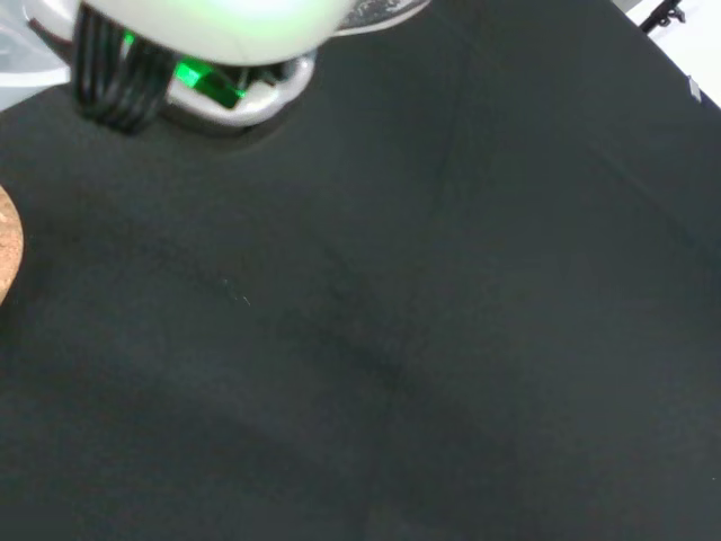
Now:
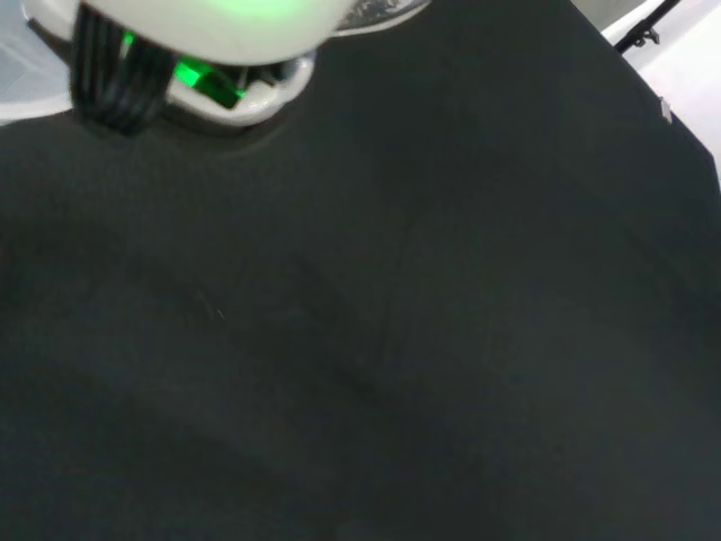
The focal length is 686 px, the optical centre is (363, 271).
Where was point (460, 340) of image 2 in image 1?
[489, 324]
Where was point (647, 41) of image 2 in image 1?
[672, 20]
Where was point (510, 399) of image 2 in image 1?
[543, 383]
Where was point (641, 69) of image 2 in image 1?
[666, 48]
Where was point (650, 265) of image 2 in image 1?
[684, 245]
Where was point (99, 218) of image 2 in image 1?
[122, 207]
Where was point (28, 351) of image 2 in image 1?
[55, 339]
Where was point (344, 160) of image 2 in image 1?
[365, 146]
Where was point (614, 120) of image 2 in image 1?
[641, 99]
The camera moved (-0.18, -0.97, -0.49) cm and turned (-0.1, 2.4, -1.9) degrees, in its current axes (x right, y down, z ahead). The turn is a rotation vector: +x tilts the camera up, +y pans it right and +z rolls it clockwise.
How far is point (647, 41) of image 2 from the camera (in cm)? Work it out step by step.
Match in image 1: (672, 20)
Lens distortion: small
Corrected for the turn = (672, 20) rotated by (0.1, -2.4, 1.9) degrees = (646, 33)
Disparity in y = 33 - 41 = -8 px, too small to triangulate
Estimated depth ≈ 111.5 cm
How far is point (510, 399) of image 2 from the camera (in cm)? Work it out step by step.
Match in image 1: (543, 383)
Lens distortion: small
Corrected for the turn = (543, 383) rotated by (0.1, -2.4, 1.9) degrees = (509, 386)
Disparity in y = 386 - 399 = -13 px
Pixels from centre = 386 - 271 = 115 px
Depth = (focal length * move down - pixels from centre * move ahead) / disparity = (686 * (-0.97) - 115 * (-0.49)) / (-13) = (-665.42 - (-56.35)) / (-13) = -609.07 / (-13) = 46.9 cm
